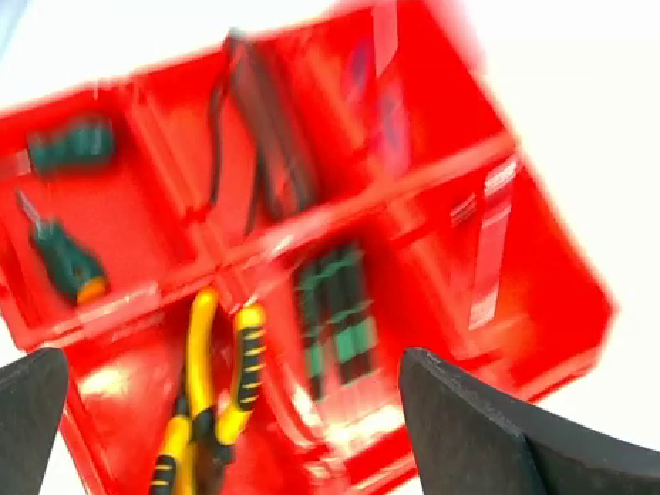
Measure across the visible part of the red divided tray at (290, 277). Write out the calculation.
True size ≈ 33.4 cm
Edge pixels: (190, 56), (388, 490)
Size in the image = √((388 - 190)² + (490 - 56)²) = 477 px
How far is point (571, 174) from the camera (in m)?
0.494
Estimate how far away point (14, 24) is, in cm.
45.0
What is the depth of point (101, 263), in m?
0.391
